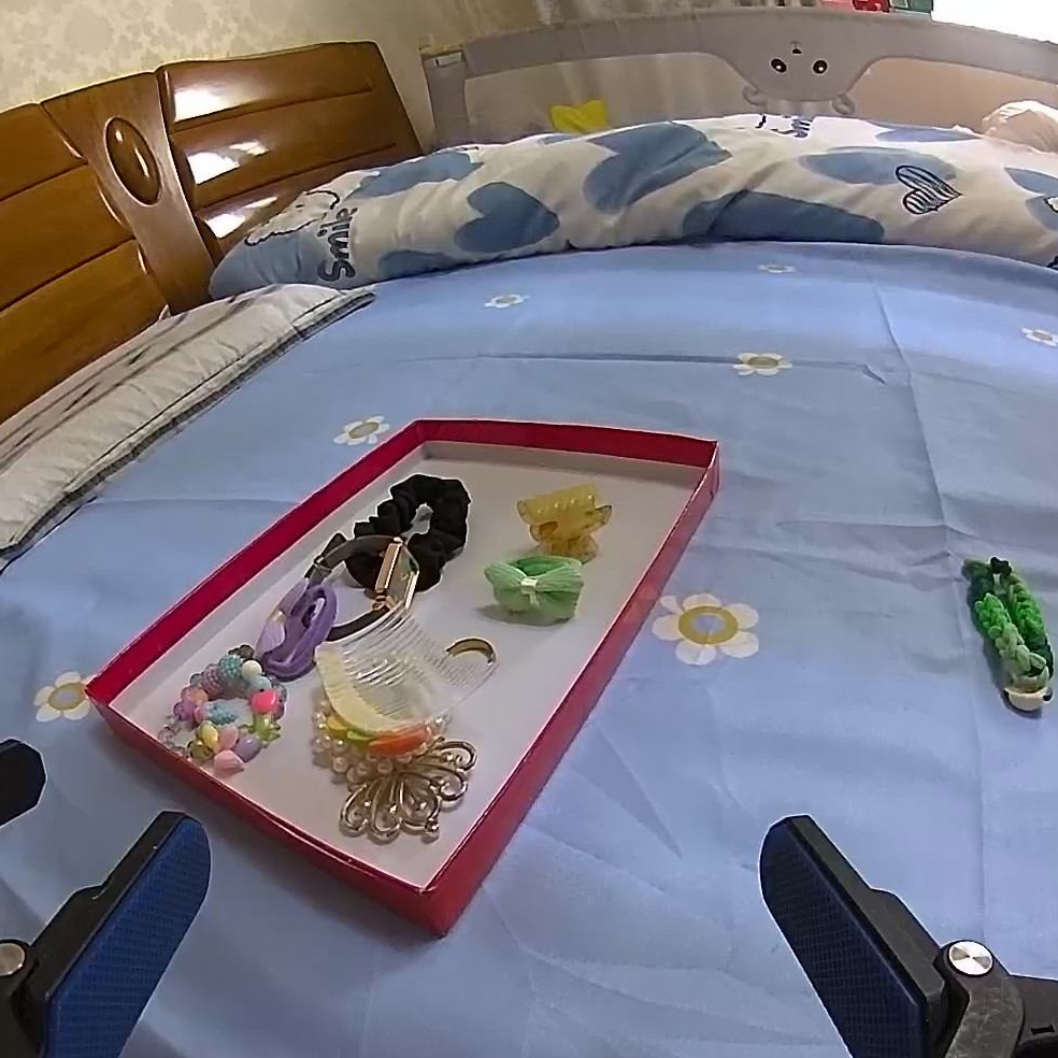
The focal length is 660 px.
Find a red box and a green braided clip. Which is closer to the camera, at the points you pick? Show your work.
Red box: at (433, 904), depth ≈ 17.3 cm
Green braided clip: at (541, 584), depth ≈ 27.8 cm
Compare the depths: 17.3 < 27.8
Answer: red box
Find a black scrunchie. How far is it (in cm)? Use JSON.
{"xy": [445, 497], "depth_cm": 35.6}
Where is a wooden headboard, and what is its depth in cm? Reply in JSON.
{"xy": [63, 273], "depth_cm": 79.9}
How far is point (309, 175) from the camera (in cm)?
117.5
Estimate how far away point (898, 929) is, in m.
0.066
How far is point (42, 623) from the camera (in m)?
0.385
